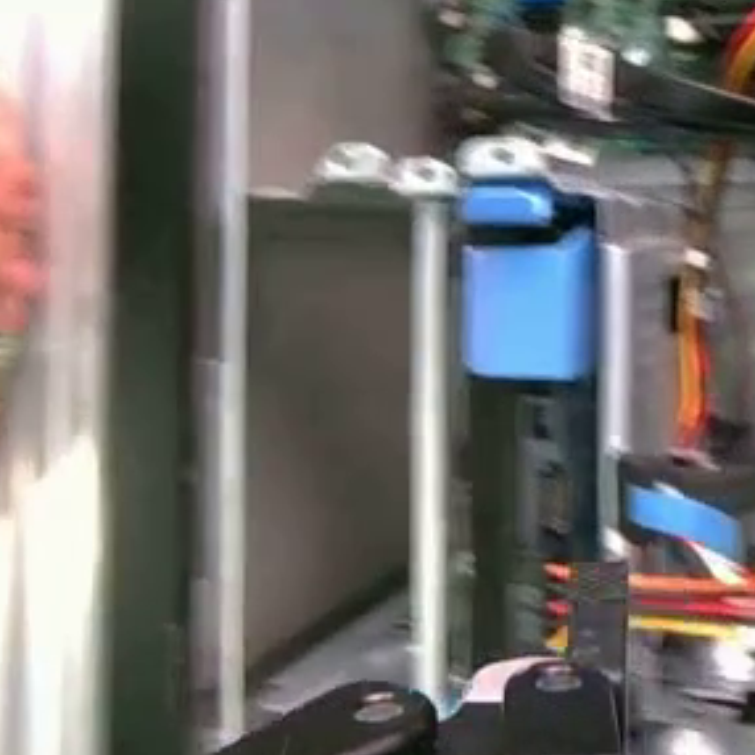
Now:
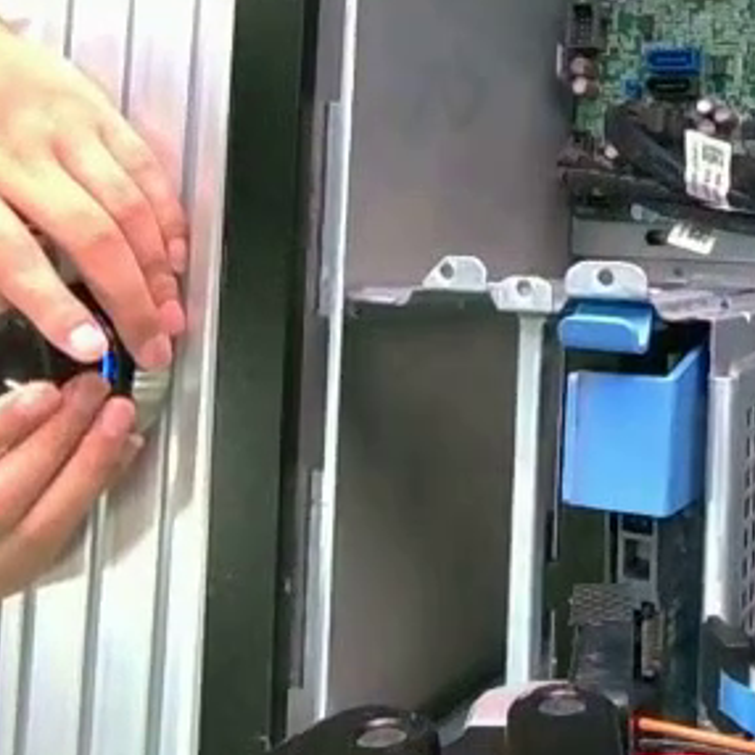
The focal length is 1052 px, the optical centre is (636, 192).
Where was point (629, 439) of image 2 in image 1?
[532, 305]
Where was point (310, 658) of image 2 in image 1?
[223, 545]
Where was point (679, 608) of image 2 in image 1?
[580, 461]
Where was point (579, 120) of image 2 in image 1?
[449, 53]
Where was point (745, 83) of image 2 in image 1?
[612, 11]
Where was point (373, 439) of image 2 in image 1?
[264, 351]
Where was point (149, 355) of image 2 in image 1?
[0, 318]
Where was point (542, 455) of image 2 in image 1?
[444, 334]
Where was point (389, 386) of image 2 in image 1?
[277, 300]
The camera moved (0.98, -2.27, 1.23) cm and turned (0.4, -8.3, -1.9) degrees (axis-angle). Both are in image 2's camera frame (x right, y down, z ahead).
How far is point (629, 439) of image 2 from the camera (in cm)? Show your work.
Same point in image 1: (532, 305)
Lens distortion: small
Without the rotation = (532, 305) rotated by (-0.4, 8.3, 1.9) degrees = (681, 311)
Parallax in y = 311 − 439 = -128 px
Pixels from centre = 311 − 192 = 119 px
Depth = (focal length × move down − pixels from centre × move ahead) ÷ parallax = (1052 × (-2.27) − 119 × 1.23) ÷ (-128) = (-2388.04 − 146.37) ÷ (-128) = -2534.41 ÷ (-128) = 19.8 cm
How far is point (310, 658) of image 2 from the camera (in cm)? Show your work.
Same point in image 1: (223, 545)
Lens distortion: small
Without the rotation = (223, 545) rotated by (-0.4, 8.3, 1.9) degrees = (379, 526)
Parallax in y = 526 − 658 = -132 px
Pixels from centre = 526 − 192 = 334 px
Depth = (focal length × move down − pixels from centre × move ahead) ÷ parallax = (1052 × (-2.27) − 334 × 1.23) ÷ (-132) = (-2388.04 − 410.82) ÷ (-132) = -2798.86 ÷ (-132) = 21.2 cm
